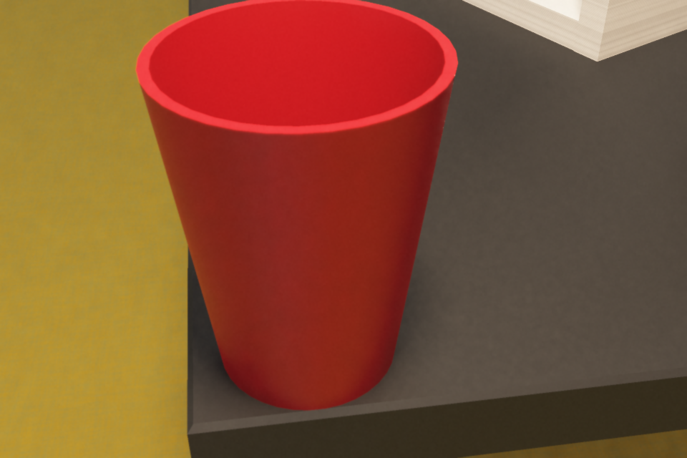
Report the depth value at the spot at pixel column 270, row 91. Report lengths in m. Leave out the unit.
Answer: 0.247
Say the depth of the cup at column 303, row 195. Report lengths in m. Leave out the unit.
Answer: 0.186
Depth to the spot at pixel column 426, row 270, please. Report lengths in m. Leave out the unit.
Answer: 0.295
